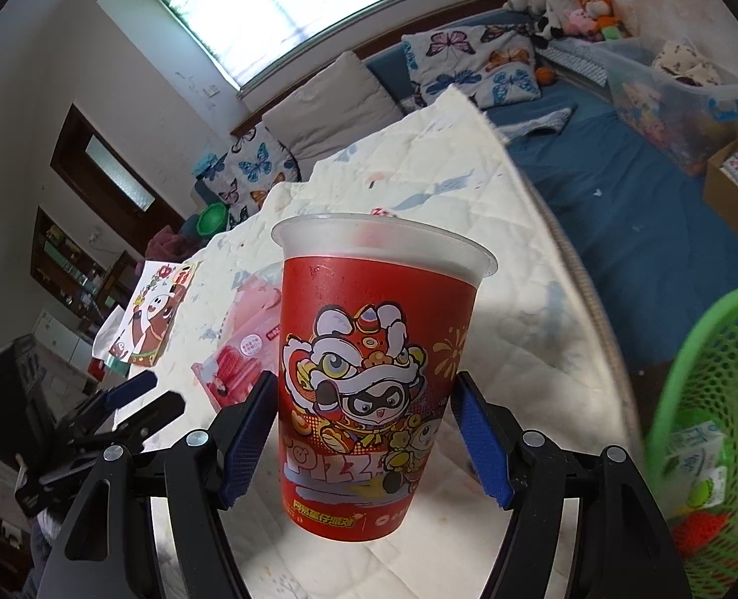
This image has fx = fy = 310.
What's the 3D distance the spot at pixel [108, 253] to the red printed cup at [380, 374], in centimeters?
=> About 352.8 cm.
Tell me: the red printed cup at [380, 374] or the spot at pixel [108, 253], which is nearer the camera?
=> The red printed cup at [380, 374].
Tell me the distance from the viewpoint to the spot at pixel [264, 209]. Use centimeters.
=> About 54.2 cm.
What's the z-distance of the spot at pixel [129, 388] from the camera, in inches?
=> About 8.2 in.
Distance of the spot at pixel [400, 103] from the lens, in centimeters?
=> About 127.5 cm.
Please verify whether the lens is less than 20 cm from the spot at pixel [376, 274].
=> Yes.
